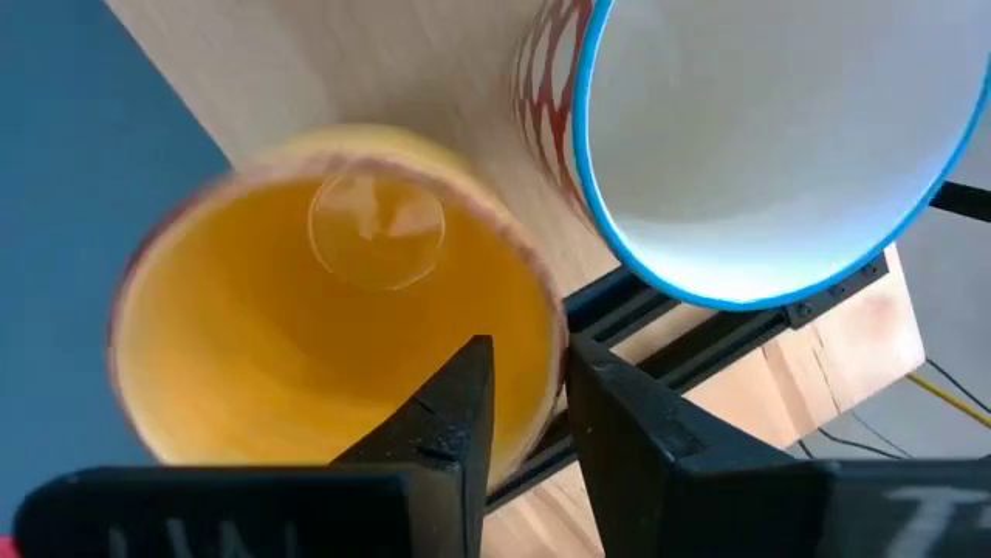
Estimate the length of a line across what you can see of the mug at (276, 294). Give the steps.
True size ≈ 8.7 cm
Edges: (122, 284), (562, 313)
Size in the image = √((562 − 122)² + (313 − 284)²) = 441 px
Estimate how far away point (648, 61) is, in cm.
19.5
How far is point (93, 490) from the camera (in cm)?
3.4
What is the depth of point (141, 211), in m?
0.23
